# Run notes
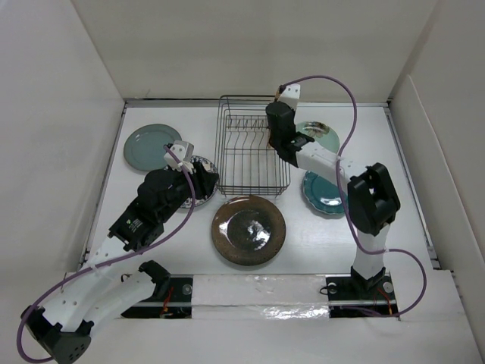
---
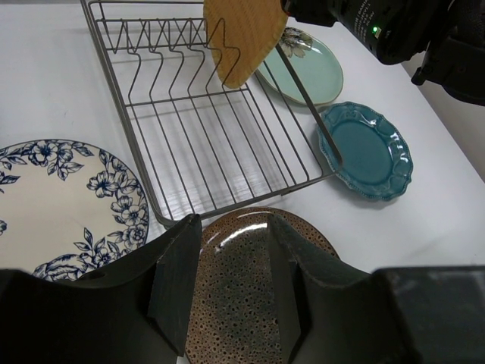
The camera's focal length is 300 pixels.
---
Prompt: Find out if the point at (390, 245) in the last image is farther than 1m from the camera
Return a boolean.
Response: False

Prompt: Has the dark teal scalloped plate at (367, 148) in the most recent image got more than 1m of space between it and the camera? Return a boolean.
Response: False

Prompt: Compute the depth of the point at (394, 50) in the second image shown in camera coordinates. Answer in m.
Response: Along the camera's viewing axis, the point at (394, 50) in the second image shown is 0.230m out.

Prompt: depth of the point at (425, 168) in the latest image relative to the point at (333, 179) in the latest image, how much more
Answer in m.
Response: Compared with the point at (333, 179) in the latest image, the point at (425, 168) in the latest image is farther from the lens by 0.086m.

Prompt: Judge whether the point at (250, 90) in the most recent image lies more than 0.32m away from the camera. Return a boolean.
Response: True

